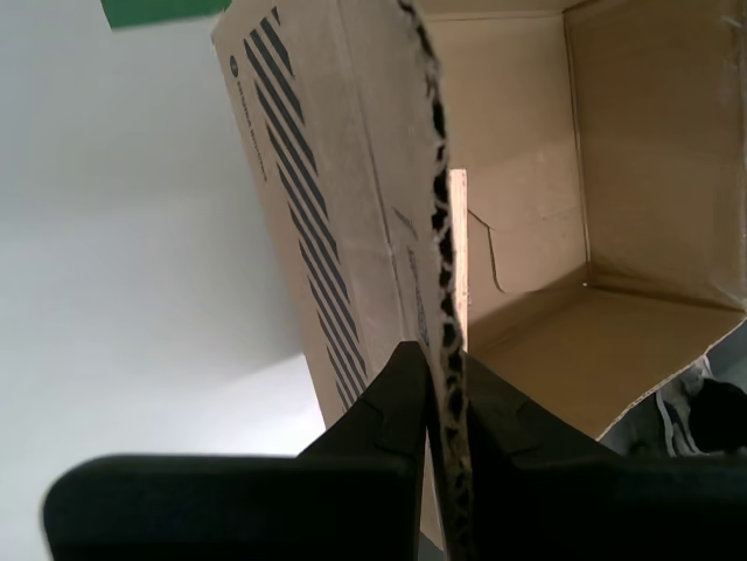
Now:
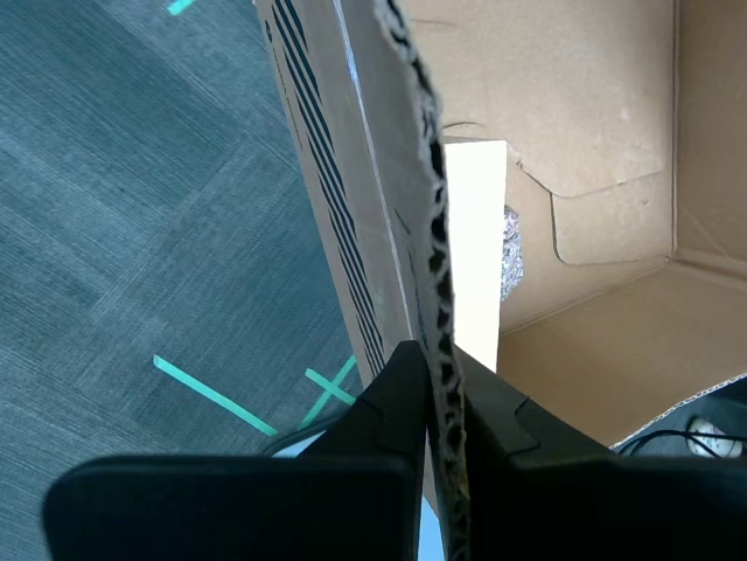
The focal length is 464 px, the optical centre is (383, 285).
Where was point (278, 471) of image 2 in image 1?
on the gripper
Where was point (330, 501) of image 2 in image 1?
on the gripper
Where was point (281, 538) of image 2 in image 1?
on the gripper
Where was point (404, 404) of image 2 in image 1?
on the gripper
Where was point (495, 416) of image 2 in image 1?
on the gripper
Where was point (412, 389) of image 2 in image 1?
on the gripper
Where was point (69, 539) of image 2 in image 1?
on the gripper
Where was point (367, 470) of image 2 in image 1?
on the gripper
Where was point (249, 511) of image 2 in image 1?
on the gripper
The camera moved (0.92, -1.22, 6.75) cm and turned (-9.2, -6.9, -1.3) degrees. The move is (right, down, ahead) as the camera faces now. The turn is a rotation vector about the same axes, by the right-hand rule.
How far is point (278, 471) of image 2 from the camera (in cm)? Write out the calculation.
Same point in image 1: it moves with the camera, so can't triangulate
Depth by eye ≈ 3.4 cm
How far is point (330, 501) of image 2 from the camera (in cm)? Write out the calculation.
Same point in image 1: it moves with the camera, so can't triangulate
Depth by eye ≈ 3.5 cm
